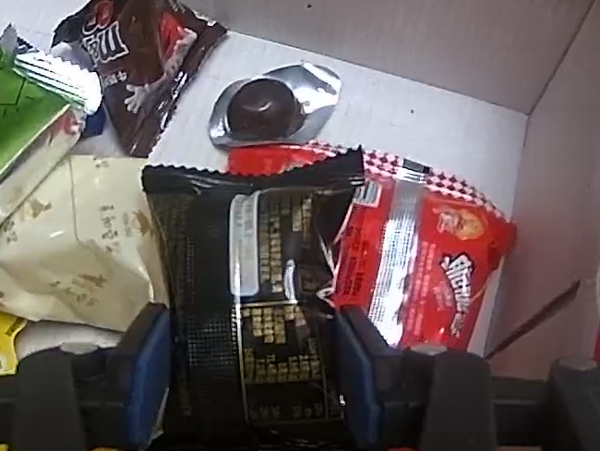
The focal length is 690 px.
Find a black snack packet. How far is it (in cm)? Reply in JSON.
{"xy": [143, 40], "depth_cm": 23.0}
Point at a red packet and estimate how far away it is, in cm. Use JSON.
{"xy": [420, 249], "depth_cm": 19.7}
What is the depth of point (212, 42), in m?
0.265
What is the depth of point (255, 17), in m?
0.264
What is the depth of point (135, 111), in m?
0.237
